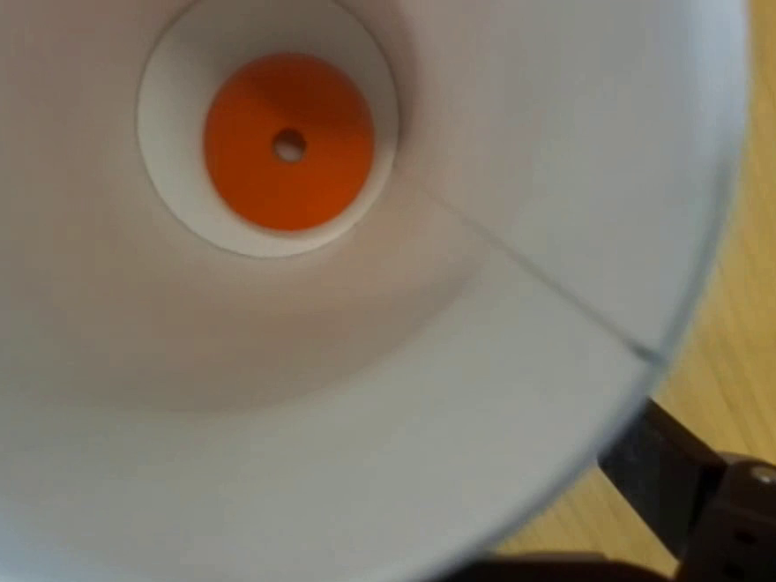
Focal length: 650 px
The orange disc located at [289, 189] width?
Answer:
About 3.8cm
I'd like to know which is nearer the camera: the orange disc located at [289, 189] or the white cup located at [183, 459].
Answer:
The white cup
